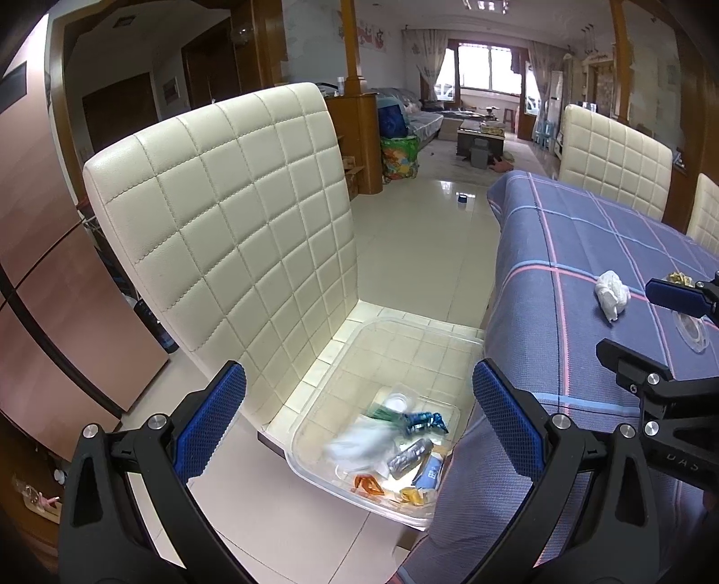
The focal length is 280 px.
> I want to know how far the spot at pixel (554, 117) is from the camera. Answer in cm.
~342.2 centimeters.
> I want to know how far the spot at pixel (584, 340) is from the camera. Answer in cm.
~18.2 centimeters.
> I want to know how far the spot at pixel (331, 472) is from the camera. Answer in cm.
~35.9 centimeters.
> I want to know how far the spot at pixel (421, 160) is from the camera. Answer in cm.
~298.2 centimeters.
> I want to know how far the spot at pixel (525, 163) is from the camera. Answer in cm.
~296.4 centimeters.
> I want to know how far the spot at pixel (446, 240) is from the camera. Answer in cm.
~167.6 centimeters.
